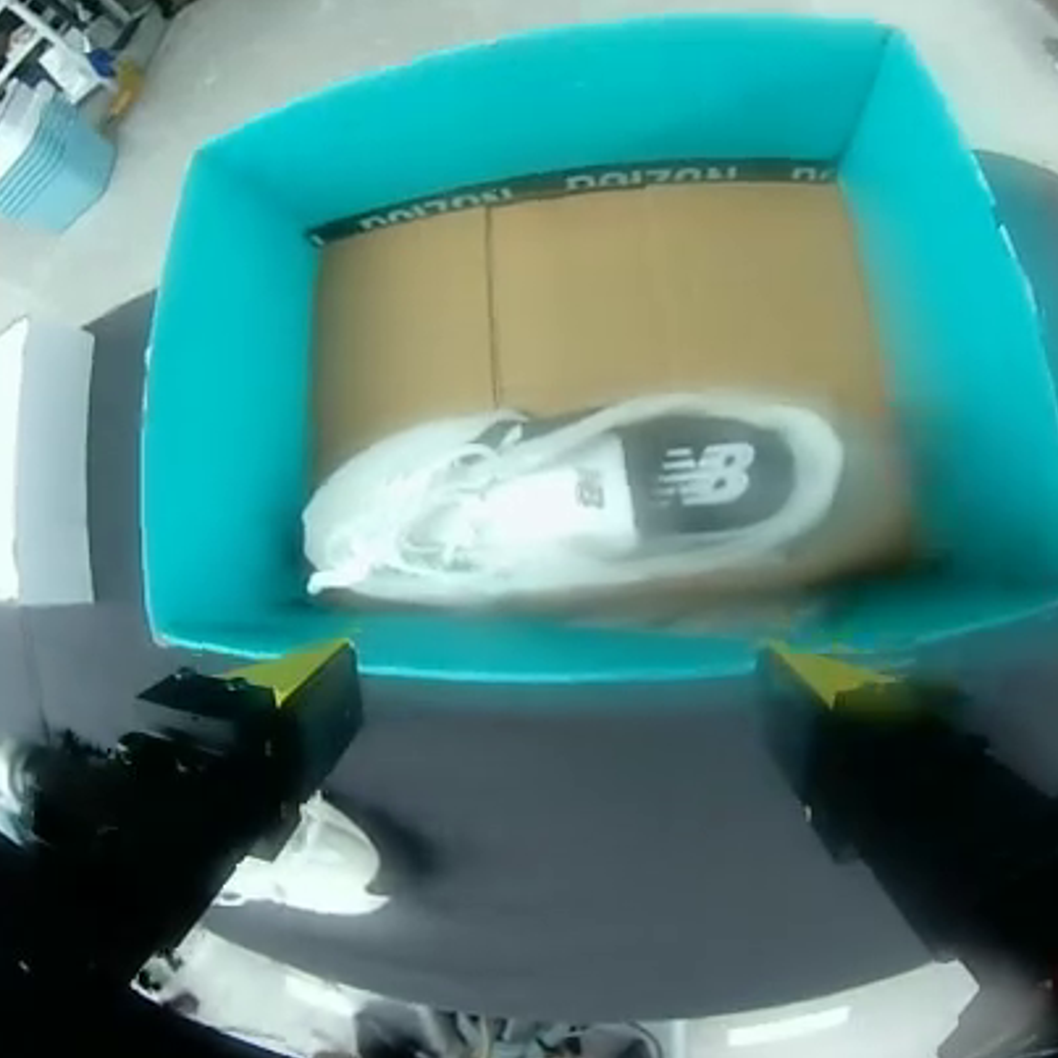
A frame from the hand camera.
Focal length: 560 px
Measure the width of the shoe at pixel (465, 510) from the image. Round it. 8 centimetres
Estimate the distance that separates the teal shoebox at pixel (833, 95) and the shoe at pixel (465, 510). Round it. 30 centimetres
